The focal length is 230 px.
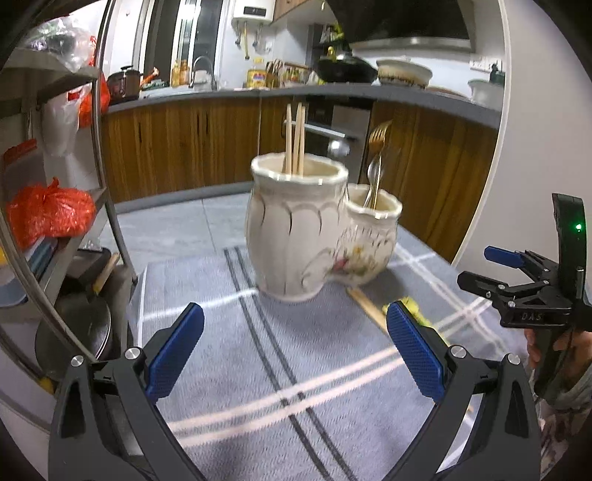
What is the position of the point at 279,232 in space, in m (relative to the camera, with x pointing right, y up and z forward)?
(-0.010, 0.008, 0.181)

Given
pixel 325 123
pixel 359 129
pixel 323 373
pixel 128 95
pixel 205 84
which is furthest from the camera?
pixel 205 84

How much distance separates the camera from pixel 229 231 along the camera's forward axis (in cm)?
128.3

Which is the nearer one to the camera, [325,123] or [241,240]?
[325,123]

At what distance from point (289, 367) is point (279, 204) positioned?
0.444 ft

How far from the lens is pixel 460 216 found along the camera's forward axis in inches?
16.45

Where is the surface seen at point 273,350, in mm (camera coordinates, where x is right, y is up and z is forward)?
(-17, -95, 185)

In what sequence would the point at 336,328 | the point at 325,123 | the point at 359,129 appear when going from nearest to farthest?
the point at 336,328 < the point at 359,129 < the point at 325,123

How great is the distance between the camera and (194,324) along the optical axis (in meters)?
0.098

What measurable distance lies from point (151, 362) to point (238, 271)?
0.673 feet

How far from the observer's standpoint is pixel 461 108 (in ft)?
1.041

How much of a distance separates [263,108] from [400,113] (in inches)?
45.25

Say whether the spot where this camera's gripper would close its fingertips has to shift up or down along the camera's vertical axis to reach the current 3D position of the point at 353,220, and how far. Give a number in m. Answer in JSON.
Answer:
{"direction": "up", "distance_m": 0.057}

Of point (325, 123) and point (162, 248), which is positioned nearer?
point (325, 123)

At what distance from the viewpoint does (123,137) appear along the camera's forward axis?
1.056 meters

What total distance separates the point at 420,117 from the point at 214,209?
4.392ft

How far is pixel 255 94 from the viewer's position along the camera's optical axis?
130.2 centimetres

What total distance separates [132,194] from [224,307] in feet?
5.156

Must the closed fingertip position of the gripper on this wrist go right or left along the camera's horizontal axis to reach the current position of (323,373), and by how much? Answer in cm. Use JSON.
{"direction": "right", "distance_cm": 2.6}

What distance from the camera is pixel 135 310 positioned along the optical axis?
0.204 m

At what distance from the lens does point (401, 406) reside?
13.8cm

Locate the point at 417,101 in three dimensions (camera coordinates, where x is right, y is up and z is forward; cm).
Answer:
(30.3, 34.6, 41.4)

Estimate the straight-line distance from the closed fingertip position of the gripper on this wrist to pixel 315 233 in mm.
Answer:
69

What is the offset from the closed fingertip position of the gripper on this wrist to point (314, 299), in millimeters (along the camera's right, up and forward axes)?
(24, -26, 112)

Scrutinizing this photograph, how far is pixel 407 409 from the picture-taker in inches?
5.32

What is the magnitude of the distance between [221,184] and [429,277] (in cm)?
157.6

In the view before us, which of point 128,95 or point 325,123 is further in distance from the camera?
point 128,95
